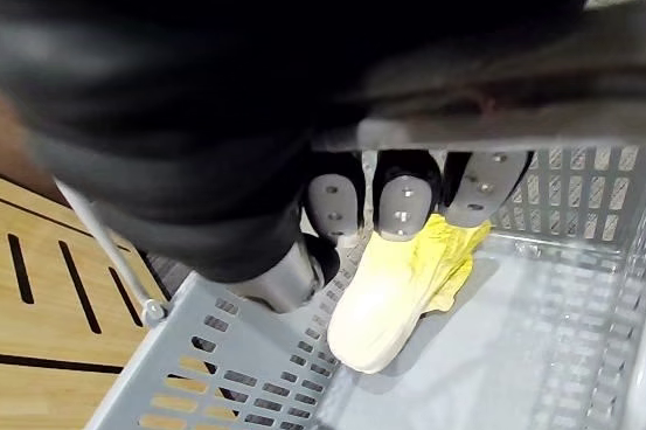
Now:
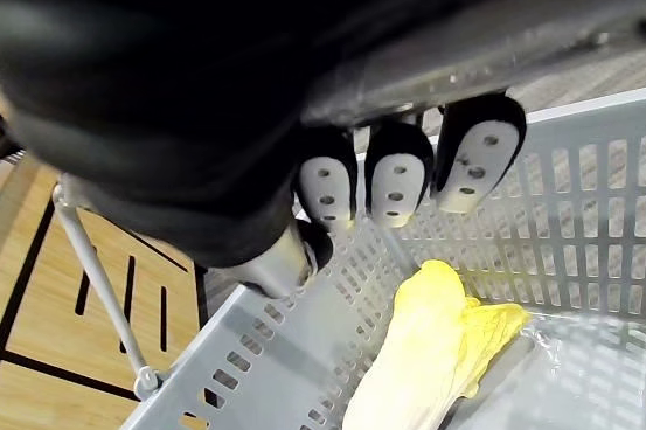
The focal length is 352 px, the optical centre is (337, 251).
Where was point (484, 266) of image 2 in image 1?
hidden
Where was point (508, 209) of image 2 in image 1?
out of view
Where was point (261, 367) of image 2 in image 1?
hidden
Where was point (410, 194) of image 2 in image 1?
moved
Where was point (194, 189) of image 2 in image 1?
on the gripper
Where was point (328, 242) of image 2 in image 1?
on the gripper
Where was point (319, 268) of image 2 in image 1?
on the gripper
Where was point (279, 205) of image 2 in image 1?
on the gripper
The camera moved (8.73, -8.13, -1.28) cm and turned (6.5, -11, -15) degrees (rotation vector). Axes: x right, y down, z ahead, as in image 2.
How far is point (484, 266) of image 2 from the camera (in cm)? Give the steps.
Same point in image 1: hidden, so can't triangulate
Depth: about 29.4 cm
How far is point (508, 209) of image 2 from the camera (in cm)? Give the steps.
Same point in image 1: out of view, so can't triangulate
Depth: about 24.9 cm
